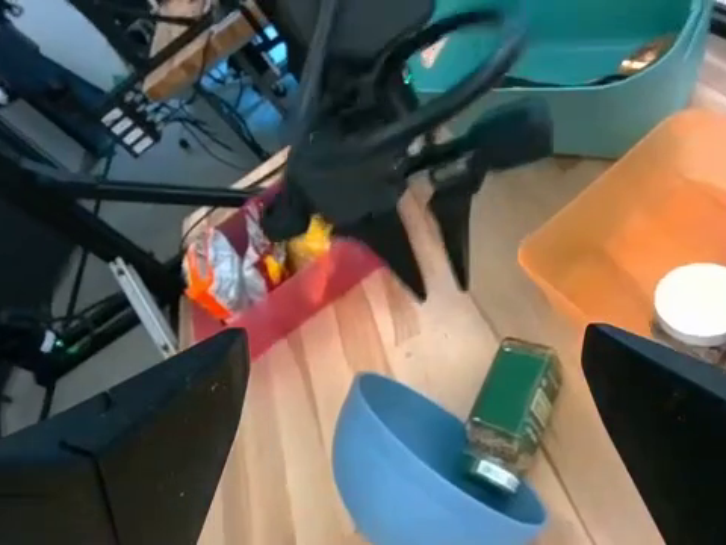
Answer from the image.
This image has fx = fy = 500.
> Need the green-lidded spice jar located at (521, 388)'s length.
A) 6.7 cm B) 10.3 cm
B) 10.3 cm
> Ignore everything else; how wide is the green-lidded spice jar located at (521, 388)?
A) 1.5 cm B) 2.8 cm C) 5.1 cm
C) 5.1 cm
> the depth at the green-lidded spice jar located at (521, 388)?
A) 35.0 cm B) 17.5 cm C) 24.8 cm D) 12.4 cm
A) 35.0 cm
